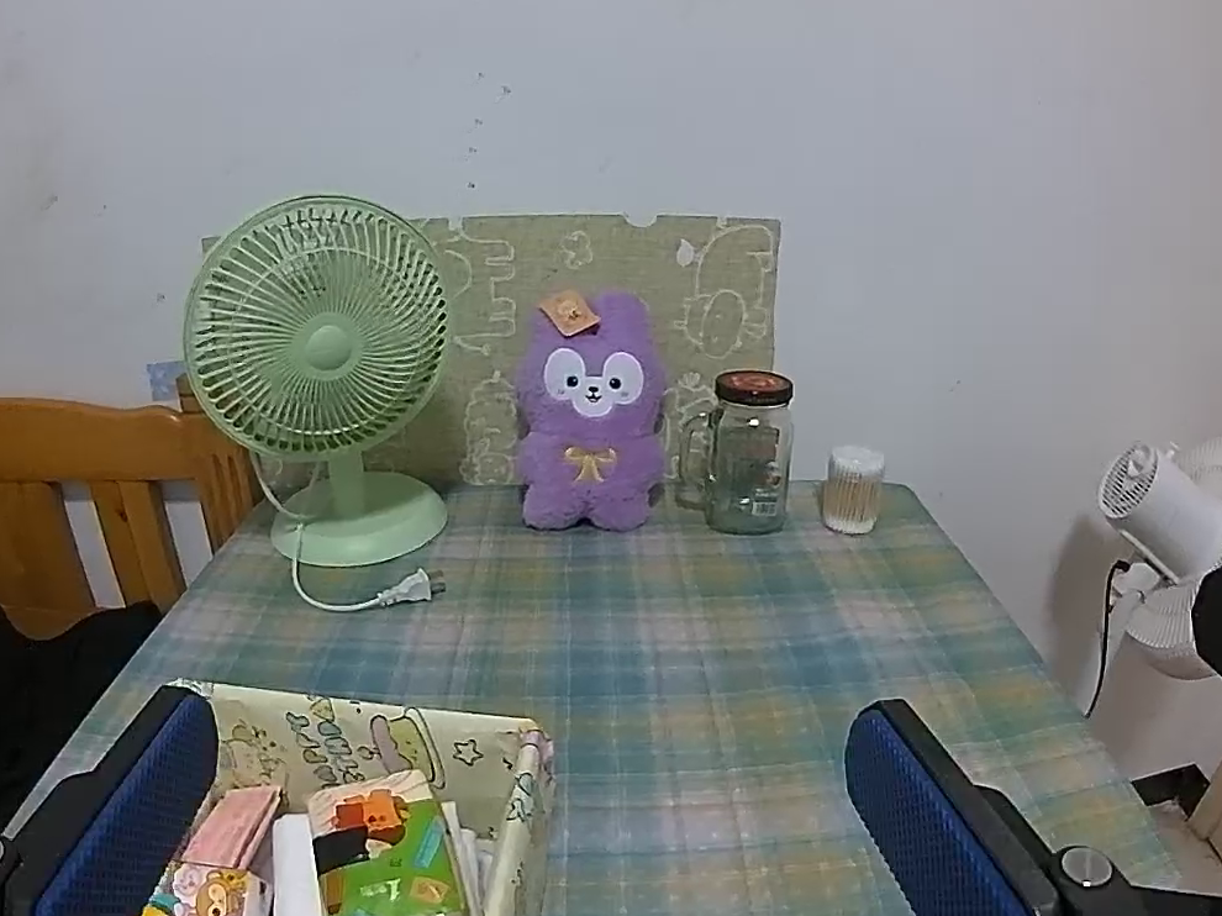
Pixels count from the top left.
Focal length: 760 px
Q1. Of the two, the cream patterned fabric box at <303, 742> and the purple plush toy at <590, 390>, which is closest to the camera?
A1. the cream patterned fabric box

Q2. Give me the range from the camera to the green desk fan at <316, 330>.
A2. 539 millimetres

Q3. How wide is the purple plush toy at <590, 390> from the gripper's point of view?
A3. 128 millimetres

